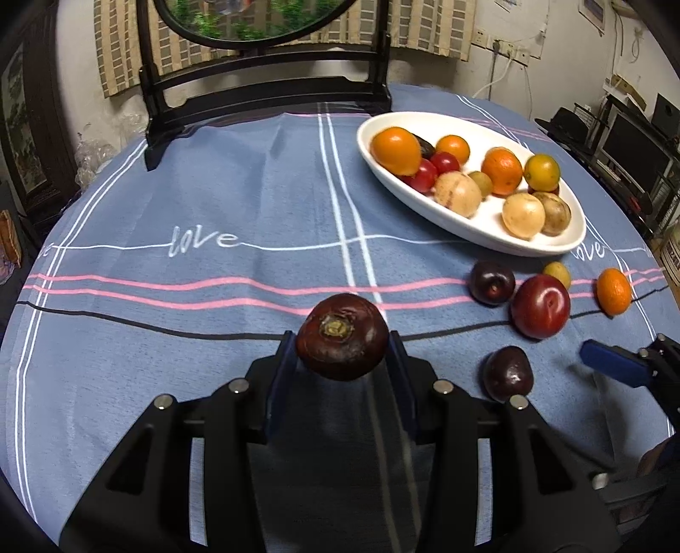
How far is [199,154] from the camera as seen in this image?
0.26m

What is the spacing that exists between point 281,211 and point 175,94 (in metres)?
1.05

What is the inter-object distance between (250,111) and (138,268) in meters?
0.32

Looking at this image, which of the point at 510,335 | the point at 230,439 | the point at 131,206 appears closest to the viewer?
the point at 230,439

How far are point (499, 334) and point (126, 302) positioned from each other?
250mm

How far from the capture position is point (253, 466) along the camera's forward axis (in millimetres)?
93

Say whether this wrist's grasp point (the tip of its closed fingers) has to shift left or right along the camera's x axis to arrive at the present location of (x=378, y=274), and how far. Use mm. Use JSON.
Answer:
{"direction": "right", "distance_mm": 25}

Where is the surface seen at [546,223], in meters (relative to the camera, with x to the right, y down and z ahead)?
(0.185, -0.042, 0.178)

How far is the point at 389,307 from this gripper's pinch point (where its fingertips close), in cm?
3.7

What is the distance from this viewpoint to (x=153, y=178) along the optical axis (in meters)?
0.24

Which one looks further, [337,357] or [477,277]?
[477,277]

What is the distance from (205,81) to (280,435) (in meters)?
1.13

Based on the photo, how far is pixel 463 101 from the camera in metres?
0.42

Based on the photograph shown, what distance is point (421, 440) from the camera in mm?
64

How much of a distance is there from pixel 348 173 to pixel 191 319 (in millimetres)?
184

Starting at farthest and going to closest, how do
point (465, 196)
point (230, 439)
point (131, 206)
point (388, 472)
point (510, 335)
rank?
1. point (131, 206)
2. point (465, 196)
3. point (510, 335)
4. point (388, 472)
5. point (230, 439)

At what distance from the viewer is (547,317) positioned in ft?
0.38

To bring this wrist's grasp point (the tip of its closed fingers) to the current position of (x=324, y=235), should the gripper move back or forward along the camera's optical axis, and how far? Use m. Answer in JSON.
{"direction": "forward", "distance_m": 0.052}

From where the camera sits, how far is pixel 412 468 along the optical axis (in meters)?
0.10

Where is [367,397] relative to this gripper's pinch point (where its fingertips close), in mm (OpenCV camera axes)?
(14, 29, -11)

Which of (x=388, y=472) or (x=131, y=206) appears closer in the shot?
(x=388, y=472)

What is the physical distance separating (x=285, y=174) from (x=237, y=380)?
7.36 inches

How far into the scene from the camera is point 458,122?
291 mm

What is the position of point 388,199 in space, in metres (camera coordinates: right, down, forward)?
(0.041, -0.060, 0.213)

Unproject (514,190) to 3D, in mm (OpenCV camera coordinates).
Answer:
(176, -80, 211)

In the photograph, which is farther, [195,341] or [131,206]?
[131,206]

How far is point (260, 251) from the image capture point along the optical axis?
0.566 ft
